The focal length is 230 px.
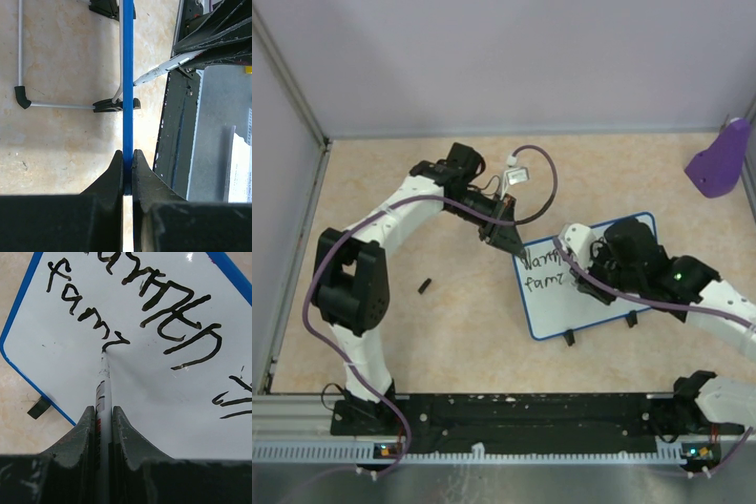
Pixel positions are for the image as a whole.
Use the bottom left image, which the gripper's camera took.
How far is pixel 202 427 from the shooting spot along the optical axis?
18.2cm

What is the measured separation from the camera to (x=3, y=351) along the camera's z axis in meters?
0.23

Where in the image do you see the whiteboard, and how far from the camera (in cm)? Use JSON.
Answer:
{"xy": [183, 430], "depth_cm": 19.2}

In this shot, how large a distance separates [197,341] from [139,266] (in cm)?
5.8

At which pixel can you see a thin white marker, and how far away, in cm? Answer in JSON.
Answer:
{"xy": [103, 383], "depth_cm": 14.8}

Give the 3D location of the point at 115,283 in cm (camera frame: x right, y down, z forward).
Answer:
(-0.7, -6.1, 14.5)

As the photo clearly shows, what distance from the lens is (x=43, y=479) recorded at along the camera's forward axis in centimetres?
3.0

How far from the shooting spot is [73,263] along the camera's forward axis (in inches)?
5.83

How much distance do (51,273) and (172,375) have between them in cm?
11.3

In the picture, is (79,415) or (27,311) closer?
(27,311)

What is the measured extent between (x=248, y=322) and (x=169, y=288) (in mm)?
48

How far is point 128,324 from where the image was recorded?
0.16 m

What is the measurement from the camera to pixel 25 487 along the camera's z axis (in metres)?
0.03

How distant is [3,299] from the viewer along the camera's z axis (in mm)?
259

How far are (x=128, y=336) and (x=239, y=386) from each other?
8.2 cm

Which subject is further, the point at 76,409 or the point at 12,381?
the point at 12,381

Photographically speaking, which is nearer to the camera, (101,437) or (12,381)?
(101,437)

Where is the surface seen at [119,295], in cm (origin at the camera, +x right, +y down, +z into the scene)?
(-0.4, -5.4, 14.9)

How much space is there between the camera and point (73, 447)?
0.08 metres
